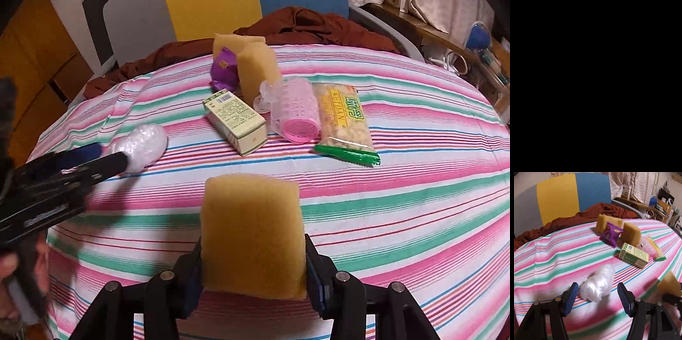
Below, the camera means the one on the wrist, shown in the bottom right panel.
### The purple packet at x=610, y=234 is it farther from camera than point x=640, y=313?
Yes

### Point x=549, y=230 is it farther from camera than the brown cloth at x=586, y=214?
No

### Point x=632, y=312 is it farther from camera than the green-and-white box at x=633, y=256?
No

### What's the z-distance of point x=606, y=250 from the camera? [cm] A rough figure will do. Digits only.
21

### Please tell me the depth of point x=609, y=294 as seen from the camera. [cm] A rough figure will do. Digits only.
13

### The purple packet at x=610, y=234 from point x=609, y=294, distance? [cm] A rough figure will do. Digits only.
14

